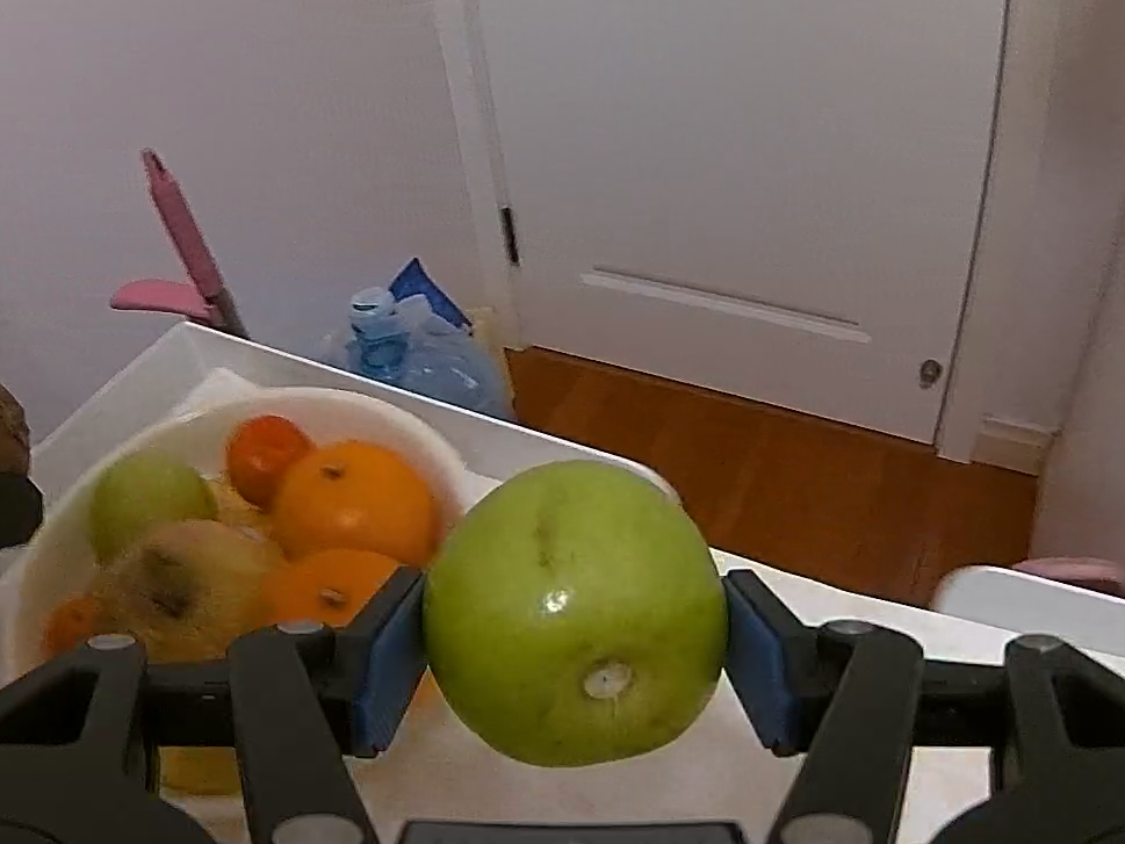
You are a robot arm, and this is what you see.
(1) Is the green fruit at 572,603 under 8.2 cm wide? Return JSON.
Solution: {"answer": true}
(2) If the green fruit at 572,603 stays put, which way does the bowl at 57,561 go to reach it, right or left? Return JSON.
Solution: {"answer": "right"}
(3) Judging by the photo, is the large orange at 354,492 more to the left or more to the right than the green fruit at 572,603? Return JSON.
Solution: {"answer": "left"}
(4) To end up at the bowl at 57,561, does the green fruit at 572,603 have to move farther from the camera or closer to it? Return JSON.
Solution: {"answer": "farther"}
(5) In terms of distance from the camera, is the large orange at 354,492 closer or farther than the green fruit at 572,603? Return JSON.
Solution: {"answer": "farther"}
